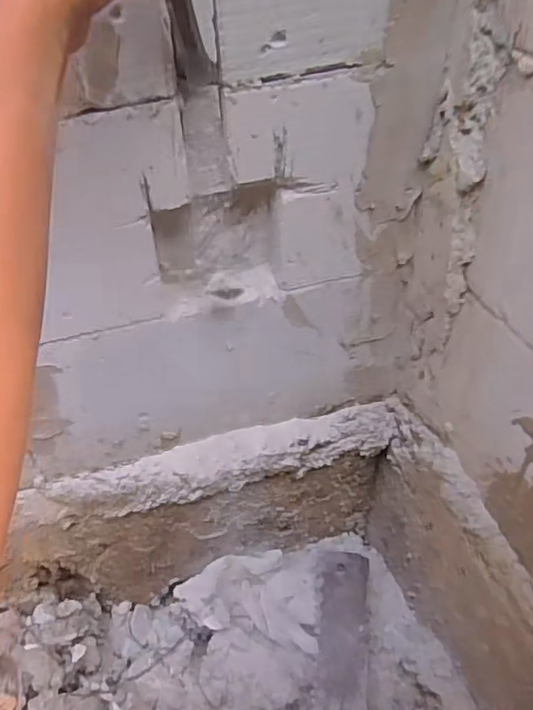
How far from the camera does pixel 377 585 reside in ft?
2.699

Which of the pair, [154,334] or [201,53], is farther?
[154,334]

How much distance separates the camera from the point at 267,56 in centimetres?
47.5

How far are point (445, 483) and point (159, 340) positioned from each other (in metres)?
0.335

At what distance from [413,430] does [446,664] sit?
10.42 inches

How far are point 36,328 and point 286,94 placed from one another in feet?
1.080

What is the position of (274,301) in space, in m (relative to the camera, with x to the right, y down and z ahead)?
(0.005, -0.054, 0.621)

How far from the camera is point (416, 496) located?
728 millimetres

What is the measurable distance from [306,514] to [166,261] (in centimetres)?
41.2

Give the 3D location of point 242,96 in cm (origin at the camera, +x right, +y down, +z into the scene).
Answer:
(-2.1, -20.6, 48.6)

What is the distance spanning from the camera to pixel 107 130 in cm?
46.2

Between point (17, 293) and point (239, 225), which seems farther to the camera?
point (239, 225)

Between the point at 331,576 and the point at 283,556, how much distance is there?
0.237 ft

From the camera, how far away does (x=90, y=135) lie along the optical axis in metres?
0.458

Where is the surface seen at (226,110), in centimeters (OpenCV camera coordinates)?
(-3.5, -19.8, 49.3)

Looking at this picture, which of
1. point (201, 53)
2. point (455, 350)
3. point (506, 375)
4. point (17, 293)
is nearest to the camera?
point (17, 293)

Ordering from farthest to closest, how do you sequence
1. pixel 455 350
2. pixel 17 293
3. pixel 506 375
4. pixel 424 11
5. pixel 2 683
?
pixel 2 683, pixel 455 350, pixel 506 375, pixel 424 11, pixel 17 293

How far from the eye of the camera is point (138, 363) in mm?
613

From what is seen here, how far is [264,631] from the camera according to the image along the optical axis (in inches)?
30.04

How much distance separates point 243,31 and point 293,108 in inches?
2.88

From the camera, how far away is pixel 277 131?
0.514m

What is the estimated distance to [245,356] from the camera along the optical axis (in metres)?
0.649

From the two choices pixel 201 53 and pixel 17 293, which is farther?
pixel 201 53
